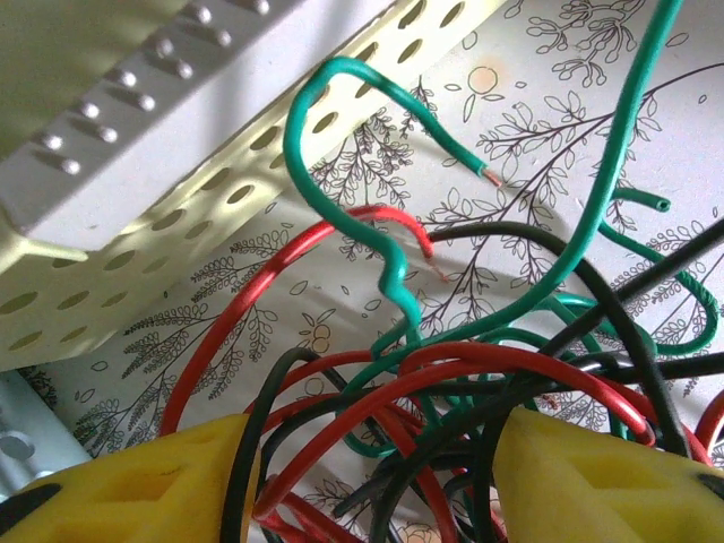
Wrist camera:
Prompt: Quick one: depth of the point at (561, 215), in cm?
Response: 13.1

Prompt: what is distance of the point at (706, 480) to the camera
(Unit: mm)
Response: 61

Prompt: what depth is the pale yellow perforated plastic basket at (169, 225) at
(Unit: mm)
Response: 105

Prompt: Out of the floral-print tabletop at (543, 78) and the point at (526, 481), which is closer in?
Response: point at (526, 481)

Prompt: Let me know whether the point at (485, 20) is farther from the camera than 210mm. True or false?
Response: false

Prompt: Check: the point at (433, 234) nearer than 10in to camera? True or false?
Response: true

